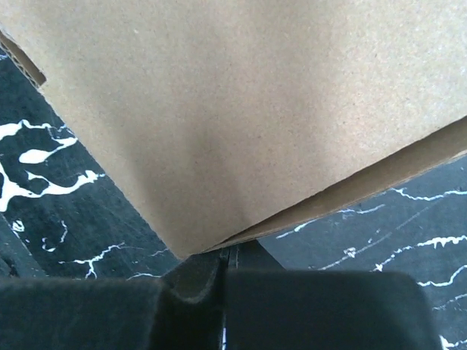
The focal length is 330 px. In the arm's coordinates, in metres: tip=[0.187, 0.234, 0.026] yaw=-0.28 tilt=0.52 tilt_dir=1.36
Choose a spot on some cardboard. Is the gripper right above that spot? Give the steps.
Cardboard: pixel (253, 110)
Where the gripper would land: (235, 212)
Gap right in the picture ≈ 0.011 m
Gap up in the picture ≈ 0.057 m
Picture right, in the arm's axes = (cos(yaw), sin(yaw)) = (cos(-0.28), sin(-0.28)) = (0.961, -0.276)
Picture up, in the arm's axes = (-sin(yaw), cos(yaw)) = (0.276, 0.961)
Move = gap right × picture right + gap up × picture up = 0.011 × (0.961, -0.276) + 0.057 × (0.276, 0.961) = (0.026, 0.052) m
New position = tip + move = (0.187, 0.234) + (0.026, 0.052) = (0.213, 0.286) m
Length of the move = √(0.026² + 0.052²) = 0.058 m
Lined up (within 0.02 m)? 0.058 ≥ 0.02, so no
